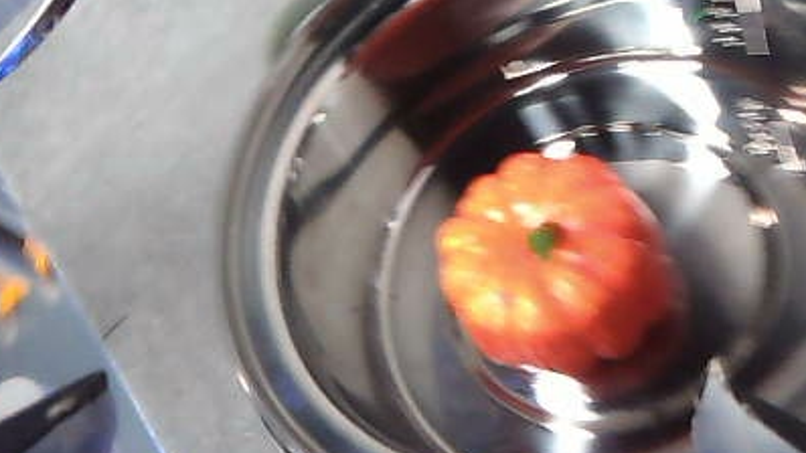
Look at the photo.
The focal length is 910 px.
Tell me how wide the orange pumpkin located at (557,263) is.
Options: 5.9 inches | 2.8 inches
2.8 inches
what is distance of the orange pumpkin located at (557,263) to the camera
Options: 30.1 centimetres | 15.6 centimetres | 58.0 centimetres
30.1 centimetres
